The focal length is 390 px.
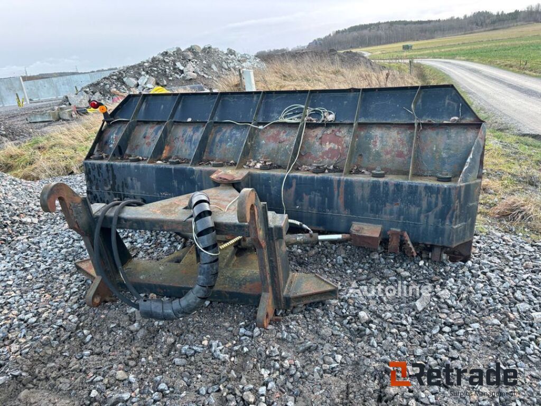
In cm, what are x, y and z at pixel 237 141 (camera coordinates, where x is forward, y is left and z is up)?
(460, 39, 73)

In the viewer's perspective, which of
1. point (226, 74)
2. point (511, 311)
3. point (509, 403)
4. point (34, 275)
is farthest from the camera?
point (226, 74)

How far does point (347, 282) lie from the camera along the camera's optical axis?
3.63 m

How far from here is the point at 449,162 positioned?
362 cm

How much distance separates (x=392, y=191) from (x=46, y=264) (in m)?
3.88

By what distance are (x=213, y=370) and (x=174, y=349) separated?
40cm

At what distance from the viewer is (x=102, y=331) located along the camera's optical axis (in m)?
3.23

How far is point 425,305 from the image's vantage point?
3234 mm

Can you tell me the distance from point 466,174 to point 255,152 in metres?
2.19

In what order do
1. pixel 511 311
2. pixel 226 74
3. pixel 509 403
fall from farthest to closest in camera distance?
pixel 226 74 > pixel 511 311 > pixel 509 403

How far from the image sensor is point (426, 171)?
12.1ft

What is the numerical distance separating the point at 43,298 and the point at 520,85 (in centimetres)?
2234

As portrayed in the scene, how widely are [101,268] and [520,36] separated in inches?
2472

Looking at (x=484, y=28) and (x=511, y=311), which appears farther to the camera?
(x=484, y=28)

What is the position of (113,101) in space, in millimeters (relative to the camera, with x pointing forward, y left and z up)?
(16719, 6765, 4369)

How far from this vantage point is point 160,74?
2084cm

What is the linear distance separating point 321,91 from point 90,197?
3299 millimetres

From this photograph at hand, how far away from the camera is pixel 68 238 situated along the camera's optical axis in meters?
5.01

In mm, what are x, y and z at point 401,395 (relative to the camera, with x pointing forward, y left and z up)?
(2432, -821, -1210)

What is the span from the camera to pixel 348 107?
4320mm

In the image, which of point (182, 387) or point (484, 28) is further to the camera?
point (484, 28)

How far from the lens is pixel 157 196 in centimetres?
464
